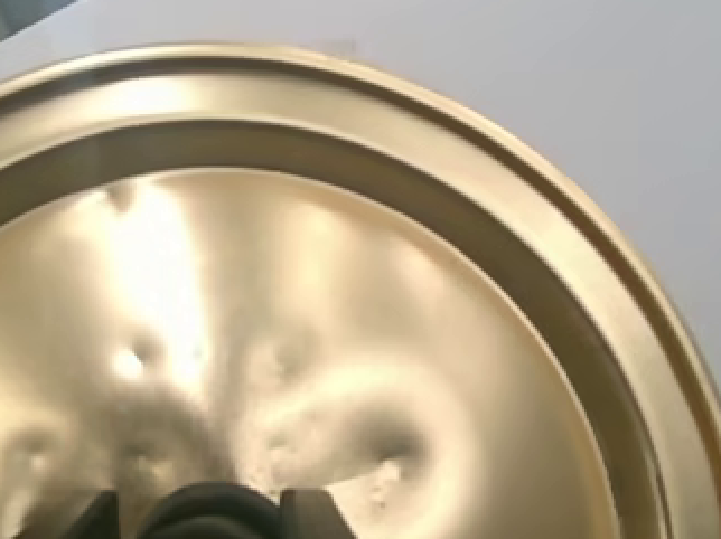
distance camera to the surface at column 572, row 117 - 425 mm
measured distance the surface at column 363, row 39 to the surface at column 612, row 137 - 126 mm
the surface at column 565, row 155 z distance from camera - 419 mm
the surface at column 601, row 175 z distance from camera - 419 mm
